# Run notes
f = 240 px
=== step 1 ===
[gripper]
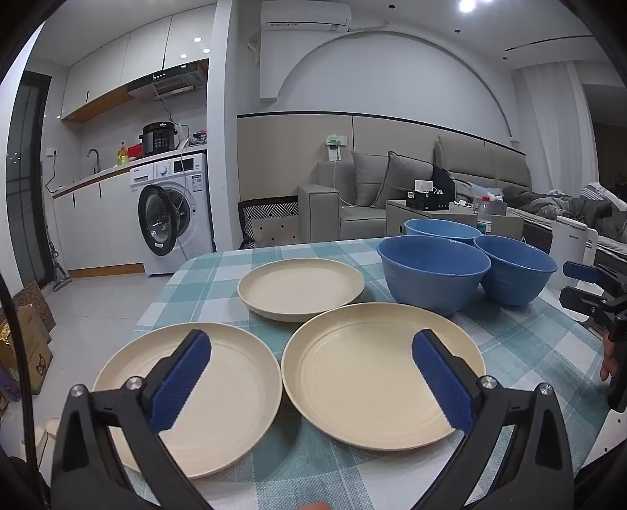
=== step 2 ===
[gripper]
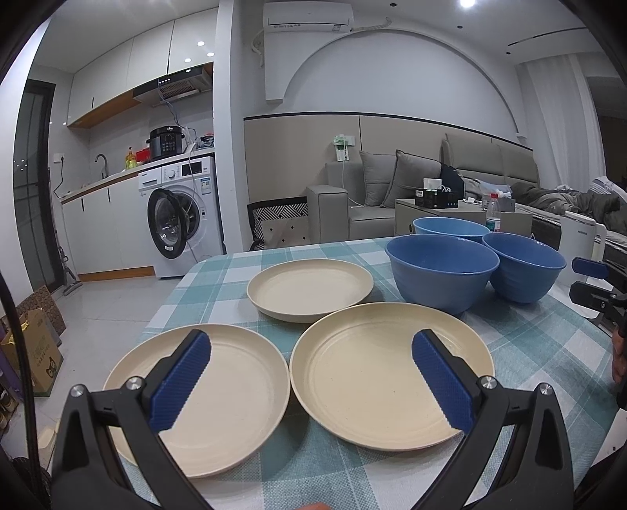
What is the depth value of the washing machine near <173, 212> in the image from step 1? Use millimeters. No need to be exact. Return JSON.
{"result_mm": 1239}

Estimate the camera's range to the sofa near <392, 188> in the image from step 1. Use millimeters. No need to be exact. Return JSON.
{"result_mm": 1637}

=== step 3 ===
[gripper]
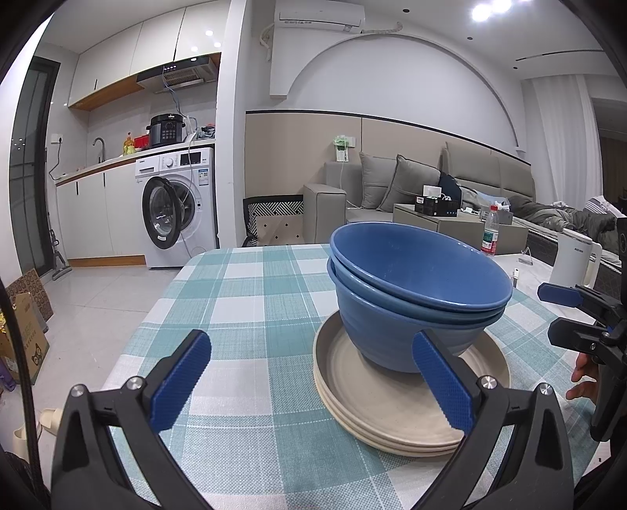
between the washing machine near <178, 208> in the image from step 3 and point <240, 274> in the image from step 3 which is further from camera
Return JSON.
{"result": "washing machine near <178, 208> in the image from step 3"}

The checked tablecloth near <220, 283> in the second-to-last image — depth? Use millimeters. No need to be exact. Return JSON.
{"result_mm": 449}

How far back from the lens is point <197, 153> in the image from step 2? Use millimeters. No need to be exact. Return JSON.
{"result_mm": 1409}

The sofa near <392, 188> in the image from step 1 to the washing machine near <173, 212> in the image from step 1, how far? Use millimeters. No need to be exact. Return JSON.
{"result_mm": 1489}

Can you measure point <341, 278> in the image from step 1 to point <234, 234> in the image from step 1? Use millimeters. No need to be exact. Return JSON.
{"result_mm": 1502}

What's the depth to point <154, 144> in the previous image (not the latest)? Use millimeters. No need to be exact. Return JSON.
{"result_mm": 1365}

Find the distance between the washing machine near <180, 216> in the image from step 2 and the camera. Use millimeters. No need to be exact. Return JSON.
{"result_mm": 1271}

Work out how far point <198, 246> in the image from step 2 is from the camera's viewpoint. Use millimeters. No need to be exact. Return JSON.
{"result_mm": 1573}

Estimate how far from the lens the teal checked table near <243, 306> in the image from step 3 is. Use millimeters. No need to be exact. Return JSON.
{"result_mm": 341}

